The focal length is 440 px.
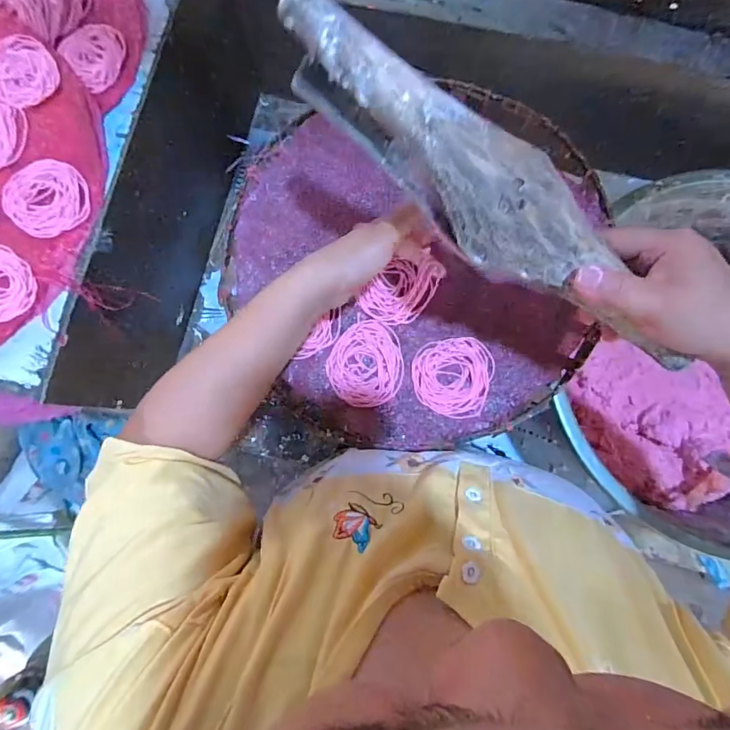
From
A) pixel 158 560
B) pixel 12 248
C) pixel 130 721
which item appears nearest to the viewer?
pixel 130 721

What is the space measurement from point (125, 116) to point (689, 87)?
732mm

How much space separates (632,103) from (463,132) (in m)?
0.597

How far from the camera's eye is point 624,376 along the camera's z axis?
578 mm

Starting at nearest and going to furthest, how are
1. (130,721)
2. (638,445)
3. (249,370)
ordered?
(130,721) < (249,370) < (638,445)

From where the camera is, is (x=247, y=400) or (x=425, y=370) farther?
(x=425, y=370)

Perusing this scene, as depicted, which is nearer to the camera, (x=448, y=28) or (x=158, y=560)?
(x=158, y=560)

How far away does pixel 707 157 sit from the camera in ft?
2.128

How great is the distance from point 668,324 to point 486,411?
7.26 inches

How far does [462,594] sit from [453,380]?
0.212m

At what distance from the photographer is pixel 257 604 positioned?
24.1 centimetres

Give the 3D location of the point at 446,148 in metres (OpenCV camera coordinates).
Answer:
(0.046, -0.121, 0.246)

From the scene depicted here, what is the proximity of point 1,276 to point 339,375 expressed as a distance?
327mm

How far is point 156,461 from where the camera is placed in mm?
309

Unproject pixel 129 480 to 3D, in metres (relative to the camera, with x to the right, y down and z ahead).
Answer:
(-0.158, 0.078, 0.297)

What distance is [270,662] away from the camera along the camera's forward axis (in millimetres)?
219

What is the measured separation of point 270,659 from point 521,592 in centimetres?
14.5

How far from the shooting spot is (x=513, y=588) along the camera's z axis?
0.853ft

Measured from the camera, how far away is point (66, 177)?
0.426 metres

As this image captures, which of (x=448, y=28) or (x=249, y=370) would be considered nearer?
(x=249, y=370)

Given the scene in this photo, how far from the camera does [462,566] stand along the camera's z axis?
26.0 cm

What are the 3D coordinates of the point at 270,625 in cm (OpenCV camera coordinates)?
(-5.0, 13.7, 23.2)

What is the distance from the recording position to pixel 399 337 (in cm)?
43.8
